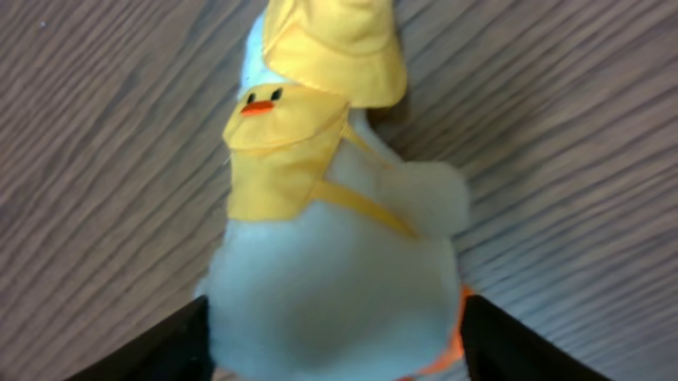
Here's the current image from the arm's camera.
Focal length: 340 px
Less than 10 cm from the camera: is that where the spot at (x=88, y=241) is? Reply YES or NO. NO
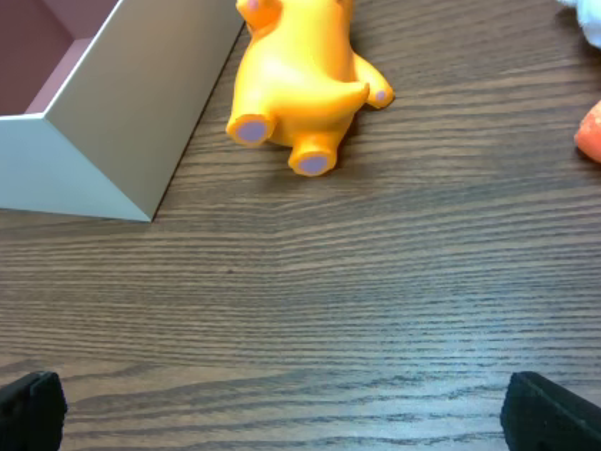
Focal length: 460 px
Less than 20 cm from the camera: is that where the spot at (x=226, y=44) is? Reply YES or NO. NO
